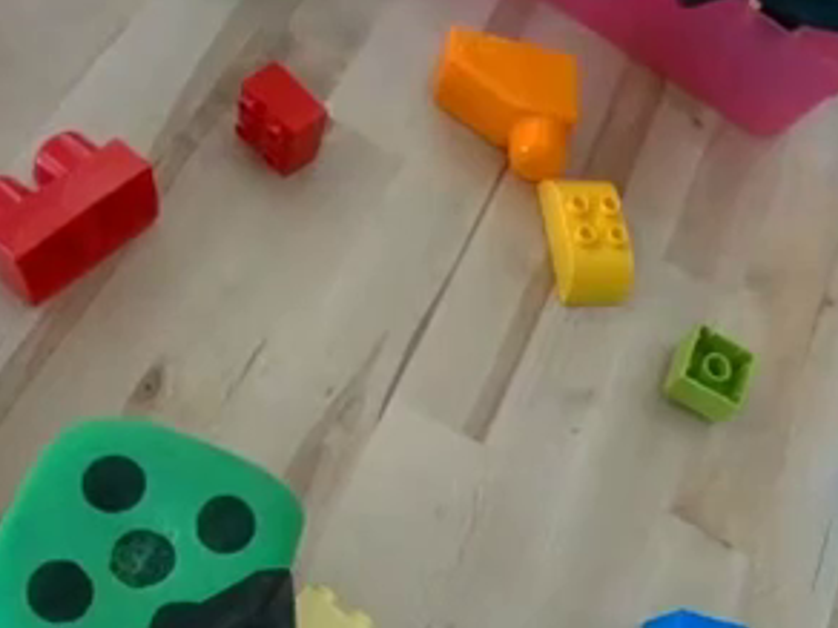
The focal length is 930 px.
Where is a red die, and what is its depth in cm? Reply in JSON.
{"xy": [282, 119], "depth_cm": 37.8}
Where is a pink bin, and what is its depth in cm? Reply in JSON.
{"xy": [761, 70], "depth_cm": 46.7}
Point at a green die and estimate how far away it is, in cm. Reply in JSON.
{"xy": [147, 520], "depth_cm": 26.2}
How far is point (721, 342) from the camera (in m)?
0.424
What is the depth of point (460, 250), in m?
0.421
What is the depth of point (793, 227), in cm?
49.4
